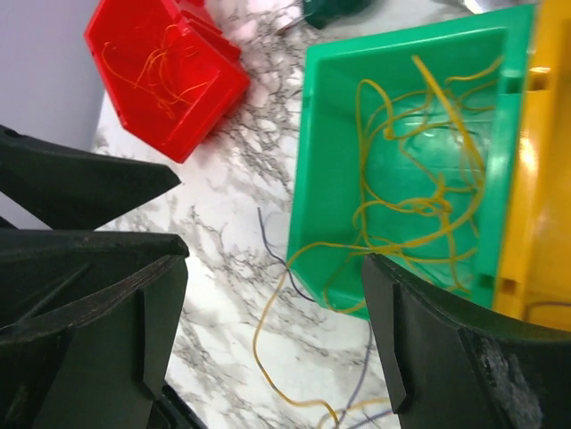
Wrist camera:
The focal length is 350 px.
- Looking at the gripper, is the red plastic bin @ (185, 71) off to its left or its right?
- Left.
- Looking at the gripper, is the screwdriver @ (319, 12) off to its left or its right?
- Right.
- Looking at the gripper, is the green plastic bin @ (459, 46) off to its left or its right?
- Right.
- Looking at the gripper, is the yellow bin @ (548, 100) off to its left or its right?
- Right.
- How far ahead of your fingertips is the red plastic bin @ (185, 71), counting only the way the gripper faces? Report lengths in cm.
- 30.3 cm.
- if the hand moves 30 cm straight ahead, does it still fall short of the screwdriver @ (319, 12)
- No.
